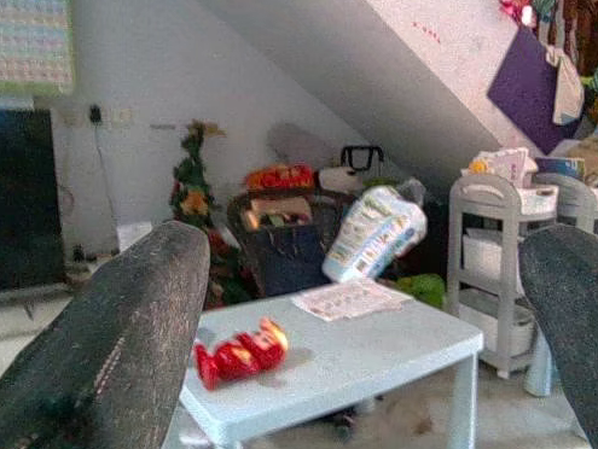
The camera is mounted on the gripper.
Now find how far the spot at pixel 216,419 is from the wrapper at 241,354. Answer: About 5.1 inches, straight-line.
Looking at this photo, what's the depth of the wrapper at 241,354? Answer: The depth is 37.3 inches.
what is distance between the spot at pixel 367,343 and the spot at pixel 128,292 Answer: approx 42.5 inches
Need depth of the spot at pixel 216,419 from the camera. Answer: Estimated at 33.8 inches.
